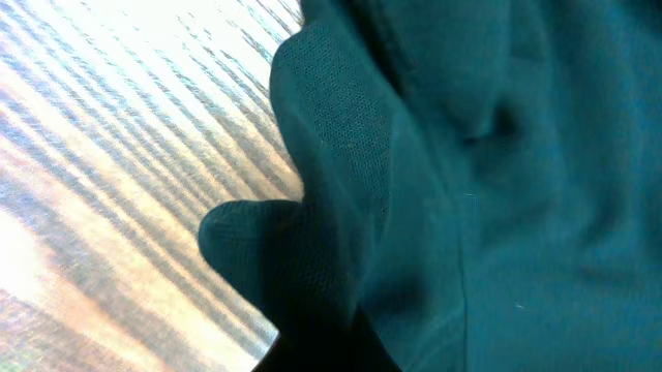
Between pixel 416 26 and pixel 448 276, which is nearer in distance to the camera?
pixel 416 26

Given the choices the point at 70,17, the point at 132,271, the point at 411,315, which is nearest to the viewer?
the point at 70,17

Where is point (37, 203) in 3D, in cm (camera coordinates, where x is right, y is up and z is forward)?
(-10.6, -0.6, 12.0)

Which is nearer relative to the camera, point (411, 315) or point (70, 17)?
point (70, 17)

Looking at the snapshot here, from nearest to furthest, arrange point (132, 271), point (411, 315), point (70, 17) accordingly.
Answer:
point (70, 17)
point (132, 271)
point (411, 315)

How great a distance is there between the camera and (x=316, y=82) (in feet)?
0.401

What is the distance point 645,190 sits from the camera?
0.531 feet

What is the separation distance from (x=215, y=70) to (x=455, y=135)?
9.9 cm

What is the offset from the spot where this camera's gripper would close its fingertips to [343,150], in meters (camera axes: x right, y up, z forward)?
(0.005, 0.047, 0.028)

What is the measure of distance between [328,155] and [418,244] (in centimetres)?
6.1

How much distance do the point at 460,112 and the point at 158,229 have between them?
0.130m

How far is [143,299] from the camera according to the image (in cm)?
13.5

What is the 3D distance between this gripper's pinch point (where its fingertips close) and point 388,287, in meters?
0.062

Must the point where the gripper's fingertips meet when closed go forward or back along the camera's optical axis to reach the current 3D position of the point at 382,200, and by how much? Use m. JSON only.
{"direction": "forward", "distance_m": 0.037}

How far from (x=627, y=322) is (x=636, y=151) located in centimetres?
9.9

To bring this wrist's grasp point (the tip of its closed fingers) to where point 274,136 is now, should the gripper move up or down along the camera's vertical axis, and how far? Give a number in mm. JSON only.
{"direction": "up", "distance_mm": 53}

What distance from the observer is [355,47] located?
125 millimetres

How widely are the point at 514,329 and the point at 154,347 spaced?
174 mm

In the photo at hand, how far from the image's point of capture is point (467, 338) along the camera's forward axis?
17.0 cm

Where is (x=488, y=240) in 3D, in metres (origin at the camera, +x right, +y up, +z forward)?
(0.074, -0.025, 0.157)

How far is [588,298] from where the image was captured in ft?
0.575

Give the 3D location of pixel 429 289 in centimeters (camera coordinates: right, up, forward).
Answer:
(4.6, -4.8, 15.6)

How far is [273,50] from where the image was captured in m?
0.124

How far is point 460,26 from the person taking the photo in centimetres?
12.7

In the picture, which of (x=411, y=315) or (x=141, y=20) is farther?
(x=411, y=315)

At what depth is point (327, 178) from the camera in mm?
121

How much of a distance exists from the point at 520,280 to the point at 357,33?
0.461 ft
